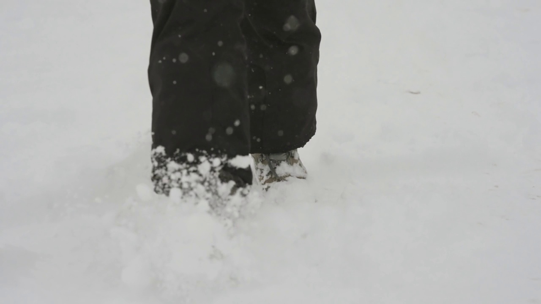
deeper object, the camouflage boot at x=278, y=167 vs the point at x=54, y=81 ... point at x=54, y=81
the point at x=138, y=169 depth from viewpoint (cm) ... 126
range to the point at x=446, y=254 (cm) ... 103
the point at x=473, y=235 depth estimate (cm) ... 109
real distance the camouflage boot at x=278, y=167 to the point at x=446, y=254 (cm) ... 42
